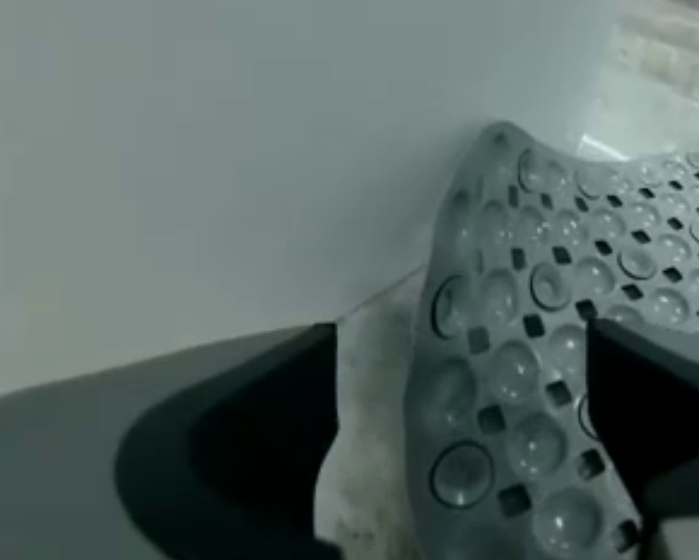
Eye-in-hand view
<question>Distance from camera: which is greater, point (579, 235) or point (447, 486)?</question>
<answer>Point (579, 235).</answer>
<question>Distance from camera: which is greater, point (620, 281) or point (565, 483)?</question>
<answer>Point (620, 281).</answer>
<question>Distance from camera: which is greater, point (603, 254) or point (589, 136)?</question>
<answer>Point (589, 136).</answer>
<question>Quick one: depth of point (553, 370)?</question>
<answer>12 centimeters.</answer>
